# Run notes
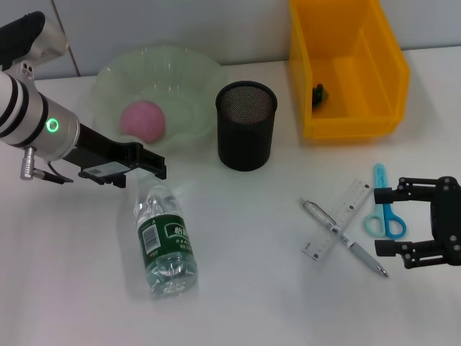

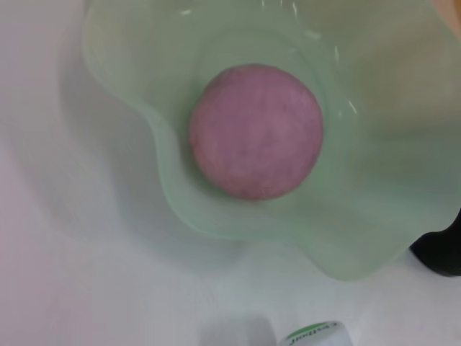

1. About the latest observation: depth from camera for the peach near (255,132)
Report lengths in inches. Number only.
7.2
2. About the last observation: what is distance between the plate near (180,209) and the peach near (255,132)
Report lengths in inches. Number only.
1.8
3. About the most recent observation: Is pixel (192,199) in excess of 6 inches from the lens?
yes
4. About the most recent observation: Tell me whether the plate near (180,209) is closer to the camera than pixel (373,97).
yes
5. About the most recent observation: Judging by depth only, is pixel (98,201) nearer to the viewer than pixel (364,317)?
yes
